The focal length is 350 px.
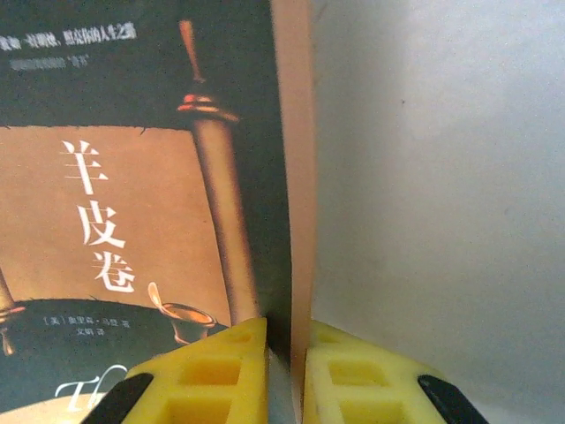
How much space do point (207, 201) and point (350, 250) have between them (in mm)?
38

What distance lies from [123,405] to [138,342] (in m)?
0.073

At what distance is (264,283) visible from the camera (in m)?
0.094

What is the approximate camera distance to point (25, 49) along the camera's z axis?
0.279ft

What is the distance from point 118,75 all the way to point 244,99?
33mm

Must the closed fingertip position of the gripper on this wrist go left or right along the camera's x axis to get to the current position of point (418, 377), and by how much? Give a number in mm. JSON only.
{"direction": "right", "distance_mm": 24}

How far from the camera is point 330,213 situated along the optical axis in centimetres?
7.9

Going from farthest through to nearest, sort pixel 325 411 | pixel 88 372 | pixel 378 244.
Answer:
pixel 88 372, pixel 378 244, pixel 325 411

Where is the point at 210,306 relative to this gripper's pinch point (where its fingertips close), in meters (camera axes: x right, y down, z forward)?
(-0.023, -0.005, 0.011)

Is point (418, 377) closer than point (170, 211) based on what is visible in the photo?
Yes

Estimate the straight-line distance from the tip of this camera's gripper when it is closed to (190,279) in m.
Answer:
0.033

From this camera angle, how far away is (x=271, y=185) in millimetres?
82

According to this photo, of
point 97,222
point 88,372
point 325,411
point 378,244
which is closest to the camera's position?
point 325,411

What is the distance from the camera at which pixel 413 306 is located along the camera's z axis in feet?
0.252

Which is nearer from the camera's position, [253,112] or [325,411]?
[325,411]

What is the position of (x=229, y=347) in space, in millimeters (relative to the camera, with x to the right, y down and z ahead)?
(-11, 29, 74)

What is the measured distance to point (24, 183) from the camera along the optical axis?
0.340 ft

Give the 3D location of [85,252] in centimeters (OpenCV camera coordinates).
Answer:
(-6.4, 1.3, 11.3)

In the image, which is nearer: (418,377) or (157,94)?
(418,377)

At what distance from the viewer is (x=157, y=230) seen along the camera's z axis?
99 mm

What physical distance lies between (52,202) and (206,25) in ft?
0.243

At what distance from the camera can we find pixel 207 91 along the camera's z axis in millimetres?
78

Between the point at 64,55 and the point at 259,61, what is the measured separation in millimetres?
51

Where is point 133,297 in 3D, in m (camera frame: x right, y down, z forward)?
(-0.048, 0.028, 0.113)

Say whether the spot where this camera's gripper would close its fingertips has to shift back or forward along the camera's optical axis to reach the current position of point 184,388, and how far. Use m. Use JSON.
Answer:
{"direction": "back", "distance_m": 0.034}

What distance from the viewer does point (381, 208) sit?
7.1cm

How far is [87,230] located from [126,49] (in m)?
0.057
